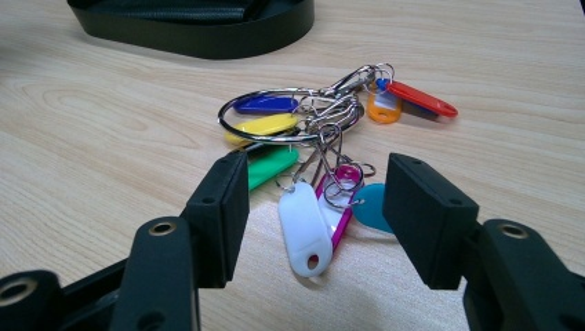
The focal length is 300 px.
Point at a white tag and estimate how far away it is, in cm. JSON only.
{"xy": [308, 237], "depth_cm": 13.2}
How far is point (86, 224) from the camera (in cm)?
15.8
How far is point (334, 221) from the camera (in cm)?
13.6
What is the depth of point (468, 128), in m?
0.184
